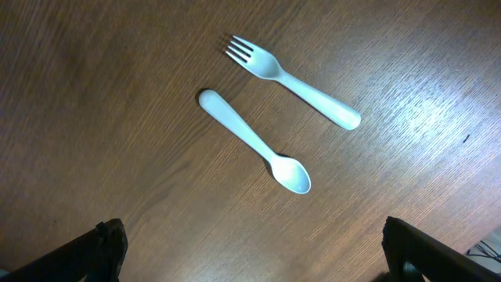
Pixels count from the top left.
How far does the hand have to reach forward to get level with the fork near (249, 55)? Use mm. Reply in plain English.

I'd say 190 mm.

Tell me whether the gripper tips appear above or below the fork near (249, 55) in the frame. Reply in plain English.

The gripper tips appear below the fork near (249, 55) in the frame.

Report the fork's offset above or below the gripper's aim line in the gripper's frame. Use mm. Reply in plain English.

Just 43 mm up.

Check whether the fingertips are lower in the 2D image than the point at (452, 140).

Yes.

